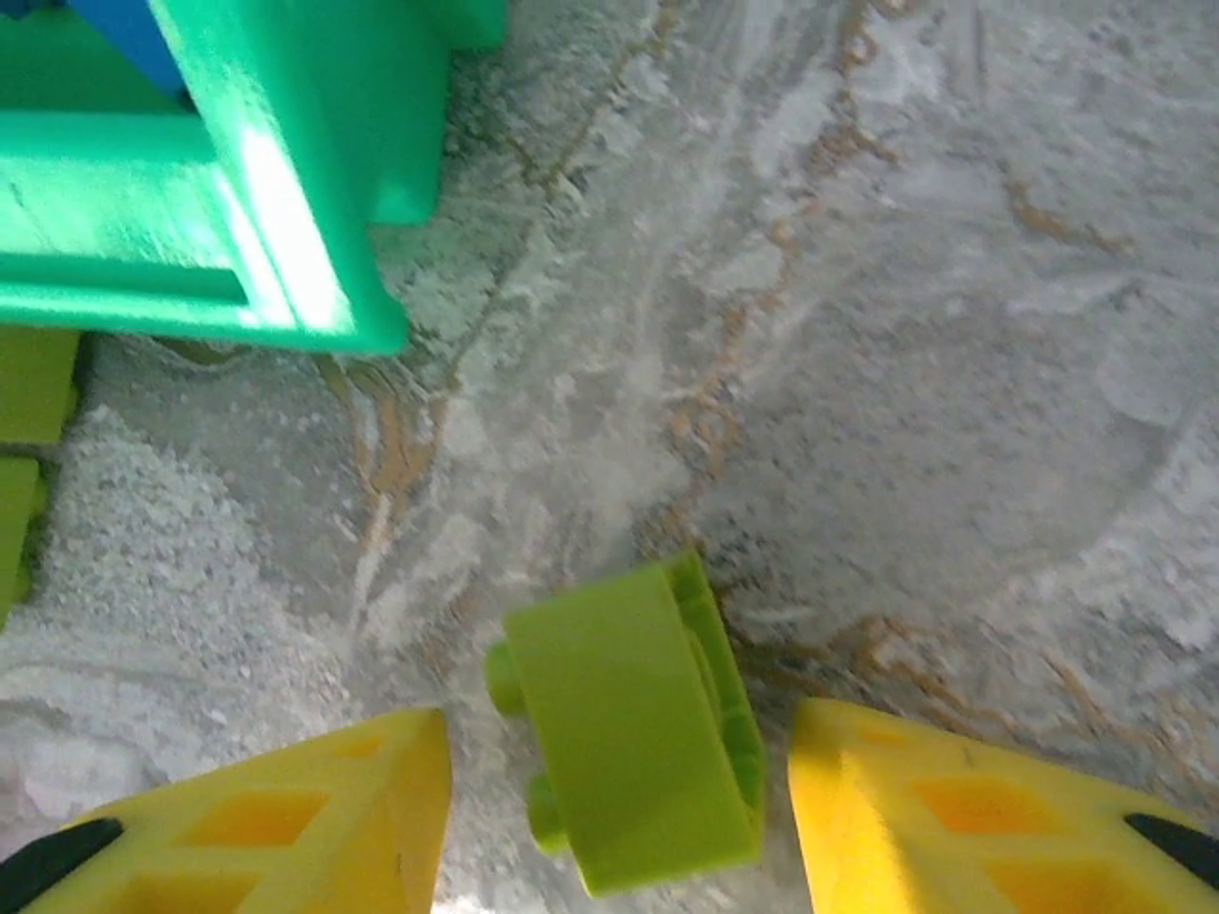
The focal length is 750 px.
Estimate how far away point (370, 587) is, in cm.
11.9
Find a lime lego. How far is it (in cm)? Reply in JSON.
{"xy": [639, 743], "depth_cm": 7.7}
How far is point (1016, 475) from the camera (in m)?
0.10
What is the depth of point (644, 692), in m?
0.08
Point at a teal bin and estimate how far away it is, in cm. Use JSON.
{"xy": [246, 172], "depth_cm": 7.3}
